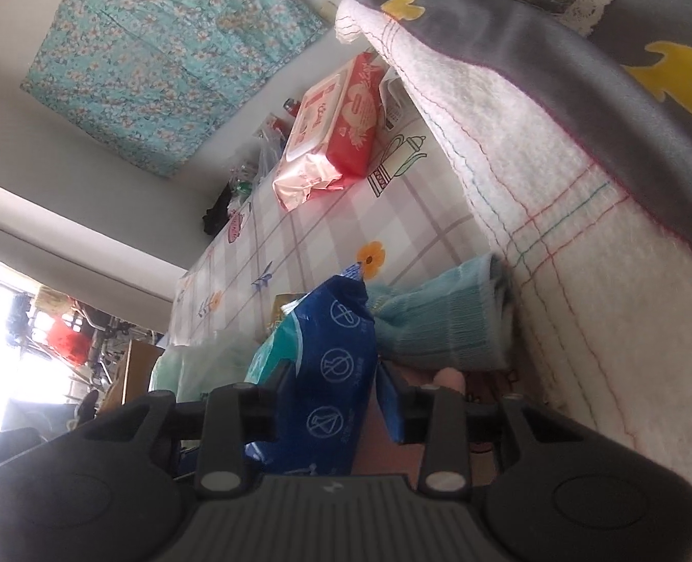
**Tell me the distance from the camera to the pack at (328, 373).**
About 12.8 centimeters

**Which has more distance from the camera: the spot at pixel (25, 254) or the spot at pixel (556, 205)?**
The spot at pixel (25, 254)

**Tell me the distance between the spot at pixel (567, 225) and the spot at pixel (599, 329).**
About 4.4 centimeters

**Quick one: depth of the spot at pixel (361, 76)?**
About 38.5 centimeters

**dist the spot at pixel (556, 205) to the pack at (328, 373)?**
About 11.6 centimeters

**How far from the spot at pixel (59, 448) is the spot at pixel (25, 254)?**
About 204.9 centimeters

